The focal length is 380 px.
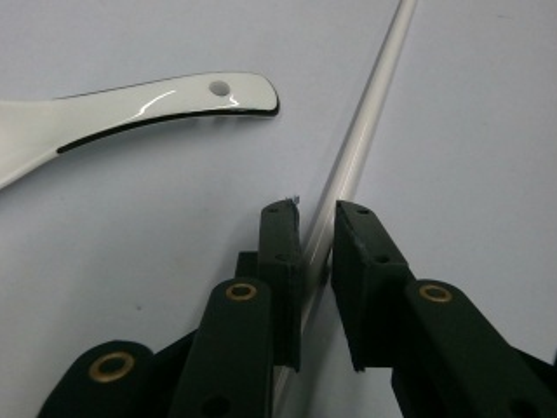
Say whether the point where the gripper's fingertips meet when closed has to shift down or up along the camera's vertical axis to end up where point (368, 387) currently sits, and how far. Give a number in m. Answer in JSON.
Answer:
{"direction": "down", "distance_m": 0.039}

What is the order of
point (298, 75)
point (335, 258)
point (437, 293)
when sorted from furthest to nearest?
point (298, 75)
point (335, 258)
point (437, 293)

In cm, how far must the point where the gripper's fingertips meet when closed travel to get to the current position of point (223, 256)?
2.8

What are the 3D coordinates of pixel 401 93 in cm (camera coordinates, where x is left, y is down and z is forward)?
(-4.6, -4.3, 14.0)

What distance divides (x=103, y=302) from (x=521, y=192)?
139mm

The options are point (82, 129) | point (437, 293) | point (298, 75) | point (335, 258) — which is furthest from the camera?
point (298, 75)

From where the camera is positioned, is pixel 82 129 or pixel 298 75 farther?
pixel 298 75

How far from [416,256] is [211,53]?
4.05 inches

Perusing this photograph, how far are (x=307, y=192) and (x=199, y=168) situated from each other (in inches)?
1.43

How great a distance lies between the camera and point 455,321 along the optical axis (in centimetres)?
6.0

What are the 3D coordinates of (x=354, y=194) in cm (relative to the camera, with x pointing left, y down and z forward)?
(-2.4, -0.5, 12.1)

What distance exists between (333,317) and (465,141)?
8.3 cm

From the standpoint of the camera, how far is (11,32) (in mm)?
139

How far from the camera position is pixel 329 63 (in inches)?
5.61

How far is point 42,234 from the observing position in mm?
114

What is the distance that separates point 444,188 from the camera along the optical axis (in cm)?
12.7

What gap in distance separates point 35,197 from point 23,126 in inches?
0.87

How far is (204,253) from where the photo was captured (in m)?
0.114

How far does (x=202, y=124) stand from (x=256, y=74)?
28 mm

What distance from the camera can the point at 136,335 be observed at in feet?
0.345

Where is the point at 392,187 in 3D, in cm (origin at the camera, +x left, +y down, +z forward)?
(-3.8, -0.7, 12.6)

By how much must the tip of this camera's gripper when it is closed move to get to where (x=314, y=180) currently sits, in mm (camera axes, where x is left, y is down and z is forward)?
(-1, -17, 11)

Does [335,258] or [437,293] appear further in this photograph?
[335,258]

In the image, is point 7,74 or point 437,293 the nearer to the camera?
point 437,293

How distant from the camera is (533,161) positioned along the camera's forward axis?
0.133 meters

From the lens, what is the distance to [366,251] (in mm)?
75

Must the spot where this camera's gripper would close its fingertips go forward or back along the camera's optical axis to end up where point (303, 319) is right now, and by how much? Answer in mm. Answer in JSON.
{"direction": "back", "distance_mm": 19}
